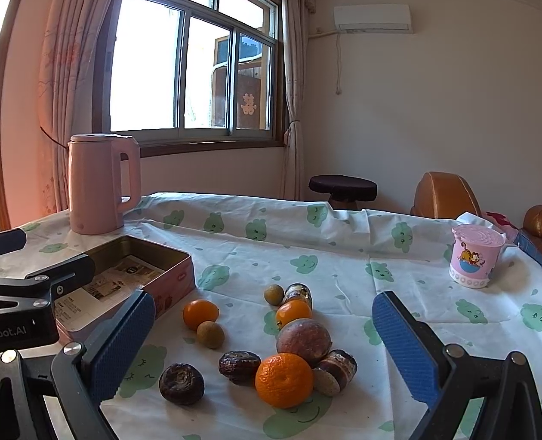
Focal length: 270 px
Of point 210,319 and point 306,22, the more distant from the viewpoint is point 306,22.
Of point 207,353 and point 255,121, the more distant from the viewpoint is point 255,121.
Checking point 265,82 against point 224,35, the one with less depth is point 224,35.
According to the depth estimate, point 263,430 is 15 centimetres from the camera.
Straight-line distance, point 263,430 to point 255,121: 242 centimetres.
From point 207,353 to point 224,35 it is 220 centimetres.
